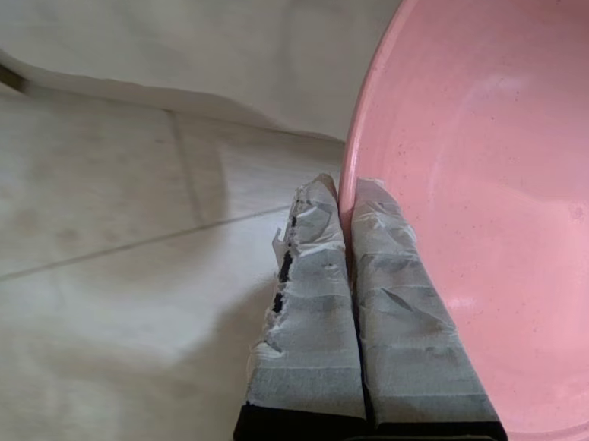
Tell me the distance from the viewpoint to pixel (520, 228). 17.3 cm
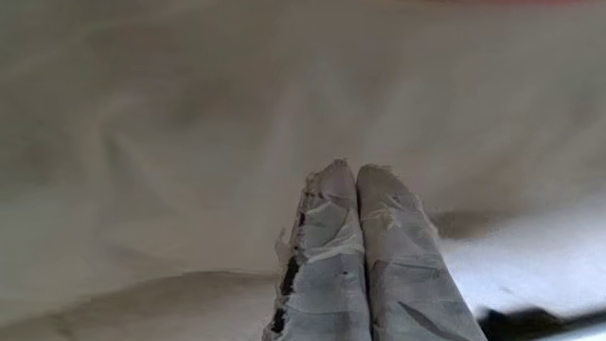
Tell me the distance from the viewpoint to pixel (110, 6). 17.4 cm
